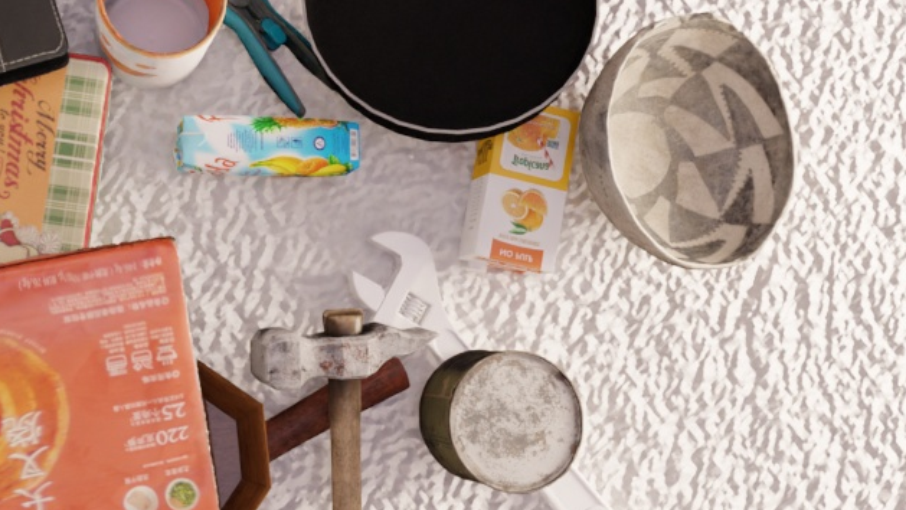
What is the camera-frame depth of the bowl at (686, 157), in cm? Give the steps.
Edges: (692, 14), (692, 269)
Physical size across the line of sight ≈ 18.0 cm
Size in the image = 269 - 14 = 255 px
Focal length ≈ 1320 px
Depth = focal length * physical size / size in the image = 1320 * 18.0 / 255 = 93.2 cm
